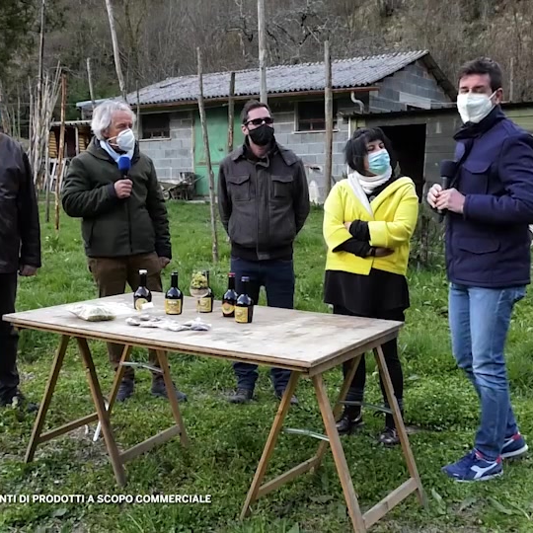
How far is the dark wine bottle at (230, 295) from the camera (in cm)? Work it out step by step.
Edges: (232, 272), (226, 317)
Actual size ≈ 20.1 cm
Apparent size = √((232 − 226)² + (317 − 272)²) = 45 px
Focal length ≈ 680 px
Depth = focal length × actual size / apparent size = 680 × 20.1 / 45 = 303.7 cm
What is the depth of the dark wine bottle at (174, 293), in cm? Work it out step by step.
Edges: (174, 271), (174, 315)
Actual size ≈ 19.5 cm
Apparent size = 315 − 271 = 44 px
Depth = focal length × actual size / apparent size = 680 × 19.5 / 44 = 301.4 cm
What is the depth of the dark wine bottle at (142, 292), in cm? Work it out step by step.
Edges: (141, 269), (141, 310)
Actual size ≈ 19.8 cm
Apparent size = 310 − 269 = 41 px
Depth = focal length × actual size / apparent size = 680 × 19.8 / 41 = 328.4 cm
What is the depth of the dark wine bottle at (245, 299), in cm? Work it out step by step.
Edges: (247, 276), (242, 323)
Actual size ≈ 20.0 cm
Apparent size = √((247 − 242)² + (323 − 276)²) = 47 px
Depth = focal length × actual size / apparent size = 680 × 20.0 / 47 = 289.4 cm
